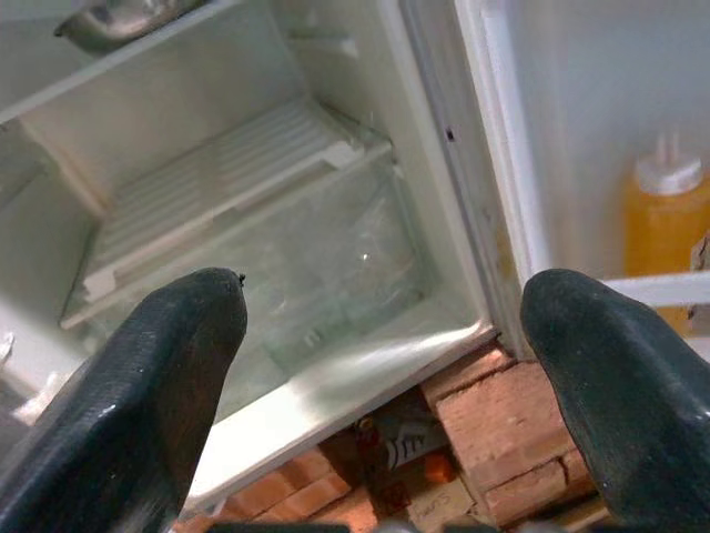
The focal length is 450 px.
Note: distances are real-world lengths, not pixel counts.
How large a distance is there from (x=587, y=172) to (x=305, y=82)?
1.420 feet

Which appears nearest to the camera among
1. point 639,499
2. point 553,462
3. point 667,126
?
point 639,499

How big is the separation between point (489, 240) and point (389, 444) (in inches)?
17.60

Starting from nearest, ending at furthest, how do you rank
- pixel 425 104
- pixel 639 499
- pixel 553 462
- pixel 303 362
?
pixel 639 499
pixel 425 104
pixel 553 462
pixel 303 362

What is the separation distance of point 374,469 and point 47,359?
493mm

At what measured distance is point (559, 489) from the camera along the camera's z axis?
1.725 feet

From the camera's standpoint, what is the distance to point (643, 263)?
333 millimetres

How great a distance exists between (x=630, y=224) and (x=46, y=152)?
0.666 meters

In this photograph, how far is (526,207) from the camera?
0.293 metres

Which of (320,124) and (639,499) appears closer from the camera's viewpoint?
(639,499)

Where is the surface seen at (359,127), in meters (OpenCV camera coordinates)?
(0.004, -0.154, 0.480)

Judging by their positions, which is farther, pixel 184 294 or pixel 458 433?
pixel 458 433

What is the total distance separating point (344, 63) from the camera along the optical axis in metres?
0.475

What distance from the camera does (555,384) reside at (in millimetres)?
92

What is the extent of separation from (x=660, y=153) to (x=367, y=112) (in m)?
0.282

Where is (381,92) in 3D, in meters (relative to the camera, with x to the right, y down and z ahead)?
(0.024, -0.171, 0.430)

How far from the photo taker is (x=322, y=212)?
1.600ft

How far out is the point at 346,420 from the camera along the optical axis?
1.742 ft

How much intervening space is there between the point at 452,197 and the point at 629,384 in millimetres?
372

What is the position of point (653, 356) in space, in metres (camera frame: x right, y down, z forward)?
(0.042, 0.012, 0.063)

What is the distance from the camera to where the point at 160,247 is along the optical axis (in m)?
0.443

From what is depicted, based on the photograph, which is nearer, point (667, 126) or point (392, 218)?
point (667, 126)

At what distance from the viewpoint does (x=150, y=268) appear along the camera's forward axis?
44.9cm
